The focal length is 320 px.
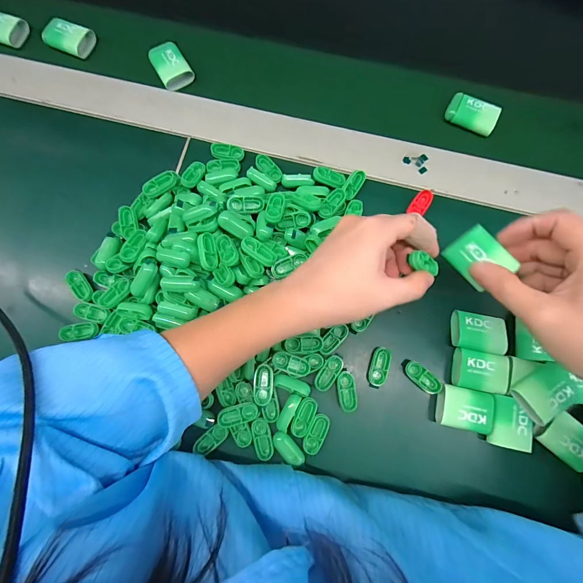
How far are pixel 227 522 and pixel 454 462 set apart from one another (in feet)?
0.667

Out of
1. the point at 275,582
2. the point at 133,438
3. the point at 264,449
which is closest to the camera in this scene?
the point at 275,582

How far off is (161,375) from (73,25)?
42.7 cm

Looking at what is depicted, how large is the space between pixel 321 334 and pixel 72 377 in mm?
193

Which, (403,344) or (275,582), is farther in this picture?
(403,344)

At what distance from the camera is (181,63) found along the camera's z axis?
358mm

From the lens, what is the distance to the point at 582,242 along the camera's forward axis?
19.6cm

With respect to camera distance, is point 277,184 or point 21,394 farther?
point 277,184

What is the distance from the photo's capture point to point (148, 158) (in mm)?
590

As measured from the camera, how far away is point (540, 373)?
0.874ft

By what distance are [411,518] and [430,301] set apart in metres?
0.178

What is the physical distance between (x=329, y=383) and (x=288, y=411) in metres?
0.043

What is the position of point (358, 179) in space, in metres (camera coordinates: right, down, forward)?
(0.067, -0.113, 0.324)

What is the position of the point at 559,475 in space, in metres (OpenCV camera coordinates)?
(0.224, 0.154, 0.270)

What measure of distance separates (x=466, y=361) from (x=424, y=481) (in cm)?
11.3

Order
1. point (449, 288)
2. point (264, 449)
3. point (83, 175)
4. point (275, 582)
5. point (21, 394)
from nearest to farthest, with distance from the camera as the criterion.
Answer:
point (275, 582) → point (21, 394) → point (264, 449) → point (449, 288) → point (83, 175)

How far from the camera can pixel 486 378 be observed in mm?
280

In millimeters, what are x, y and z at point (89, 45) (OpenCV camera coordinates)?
(-237, -287, 376)

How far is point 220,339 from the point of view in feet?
0.728

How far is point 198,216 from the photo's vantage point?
0.926ft

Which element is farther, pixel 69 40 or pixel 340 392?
pixel 69 40

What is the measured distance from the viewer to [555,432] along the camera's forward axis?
270mm

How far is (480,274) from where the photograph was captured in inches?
9.26
